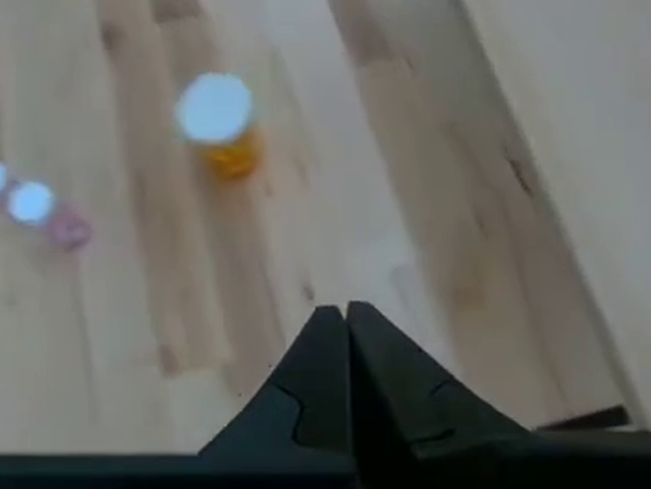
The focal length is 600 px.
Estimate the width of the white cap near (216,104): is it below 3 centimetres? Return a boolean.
False
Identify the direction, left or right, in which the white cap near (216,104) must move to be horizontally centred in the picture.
right
